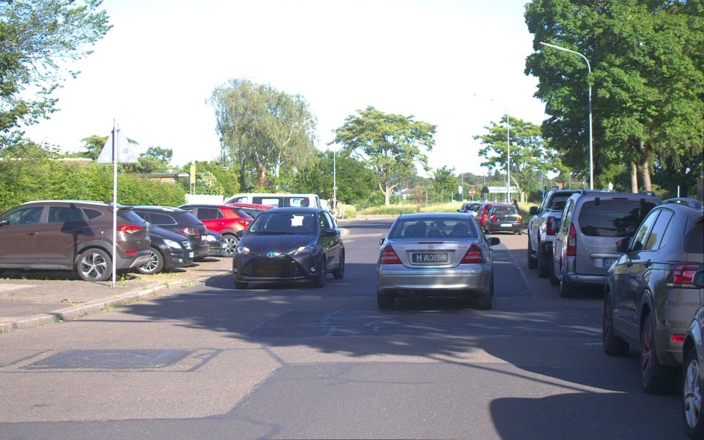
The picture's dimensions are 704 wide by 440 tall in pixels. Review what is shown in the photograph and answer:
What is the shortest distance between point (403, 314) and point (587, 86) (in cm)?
4595

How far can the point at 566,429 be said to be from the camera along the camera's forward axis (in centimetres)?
858

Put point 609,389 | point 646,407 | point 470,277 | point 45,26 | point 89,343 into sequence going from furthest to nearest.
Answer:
point 45,26 → point 470,277 → point 89,343 → point 609,389 → point 646,407

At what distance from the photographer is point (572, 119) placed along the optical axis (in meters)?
65.3

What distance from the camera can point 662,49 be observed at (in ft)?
190

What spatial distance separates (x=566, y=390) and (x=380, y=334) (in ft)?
15.9

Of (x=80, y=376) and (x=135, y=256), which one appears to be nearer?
(x=80, y=376)

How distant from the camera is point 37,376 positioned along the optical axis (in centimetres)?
1150

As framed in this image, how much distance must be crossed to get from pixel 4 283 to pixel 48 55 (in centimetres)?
1153

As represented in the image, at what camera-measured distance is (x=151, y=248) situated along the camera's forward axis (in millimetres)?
25840

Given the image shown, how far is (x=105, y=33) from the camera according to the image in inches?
1313

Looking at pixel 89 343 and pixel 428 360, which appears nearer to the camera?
pixel 428 360

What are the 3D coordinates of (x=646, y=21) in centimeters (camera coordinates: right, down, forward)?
(1373, -891, 5804)

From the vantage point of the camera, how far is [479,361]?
39.7 feet

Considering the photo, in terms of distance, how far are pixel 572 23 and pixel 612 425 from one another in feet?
176

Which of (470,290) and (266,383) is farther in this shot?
(470,290)

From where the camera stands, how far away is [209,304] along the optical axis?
20015 mm

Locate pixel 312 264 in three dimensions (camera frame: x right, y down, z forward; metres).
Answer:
(-0.69, 0.91, 23.21)

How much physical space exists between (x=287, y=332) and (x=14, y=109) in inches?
749

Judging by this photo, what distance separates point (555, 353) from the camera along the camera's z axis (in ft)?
42.1

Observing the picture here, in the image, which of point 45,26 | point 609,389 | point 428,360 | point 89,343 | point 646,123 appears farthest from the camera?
point 646,123

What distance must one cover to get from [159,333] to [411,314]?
4263 mm

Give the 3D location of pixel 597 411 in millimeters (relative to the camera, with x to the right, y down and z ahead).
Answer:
(1833, 1436, 9287)
